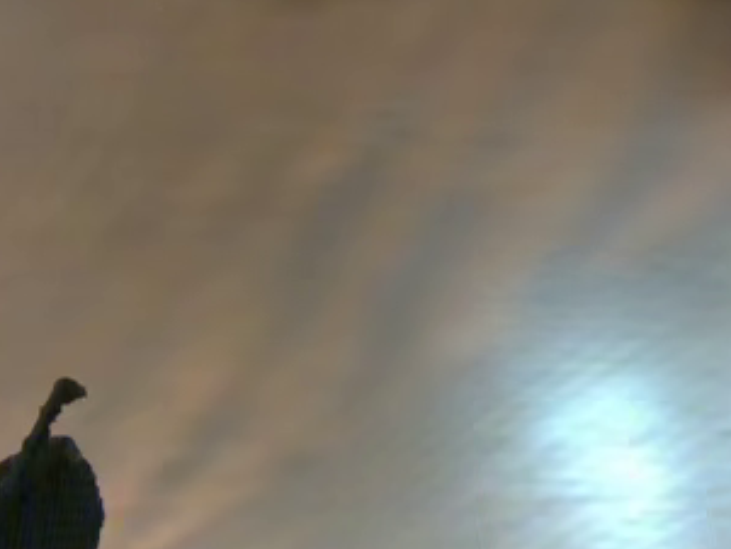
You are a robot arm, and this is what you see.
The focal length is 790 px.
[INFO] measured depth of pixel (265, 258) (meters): 0.174
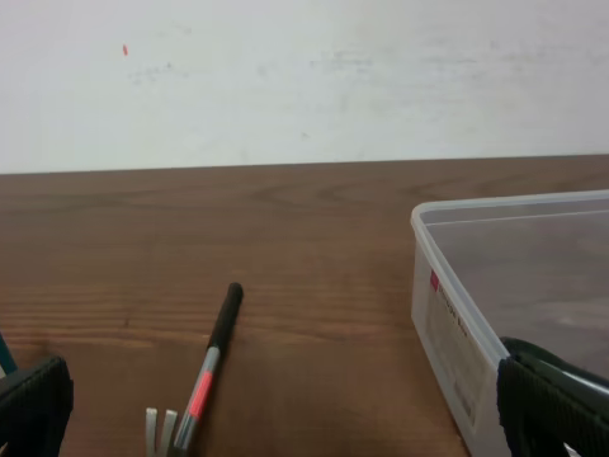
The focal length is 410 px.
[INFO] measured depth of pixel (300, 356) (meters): 0.316
